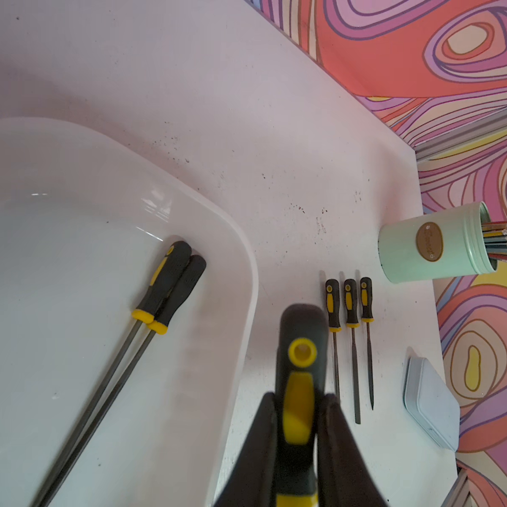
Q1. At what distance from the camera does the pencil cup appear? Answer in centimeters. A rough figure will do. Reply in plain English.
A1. It's 44 cm away.

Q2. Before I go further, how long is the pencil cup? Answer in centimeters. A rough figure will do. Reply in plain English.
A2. I make the pencil cup about 15 cm.

